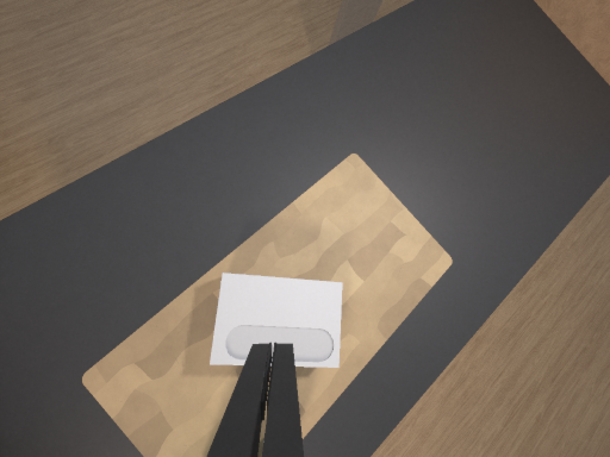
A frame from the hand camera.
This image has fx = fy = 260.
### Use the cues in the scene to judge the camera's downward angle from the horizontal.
74°

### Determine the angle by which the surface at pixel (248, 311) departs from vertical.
90°

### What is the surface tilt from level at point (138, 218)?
0°

